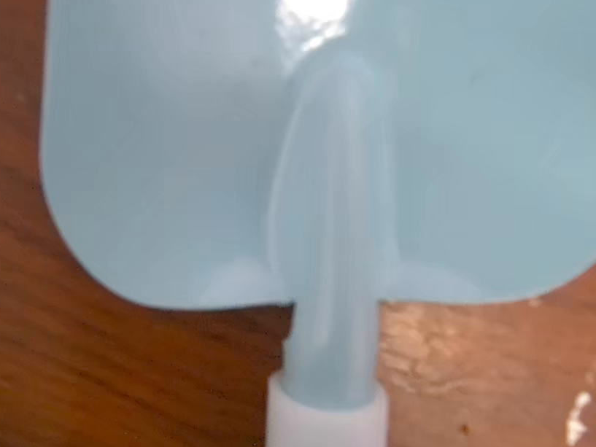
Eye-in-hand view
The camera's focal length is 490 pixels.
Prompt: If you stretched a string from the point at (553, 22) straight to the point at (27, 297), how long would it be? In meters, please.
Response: 0.079 meters

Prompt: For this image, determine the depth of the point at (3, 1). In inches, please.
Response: 2.2 inches

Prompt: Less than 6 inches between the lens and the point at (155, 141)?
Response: Yes

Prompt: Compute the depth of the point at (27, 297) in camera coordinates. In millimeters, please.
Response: 70 millimeters

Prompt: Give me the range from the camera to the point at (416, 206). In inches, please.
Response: 2.8 inches

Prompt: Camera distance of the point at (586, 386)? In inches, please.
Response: 3.7 inches

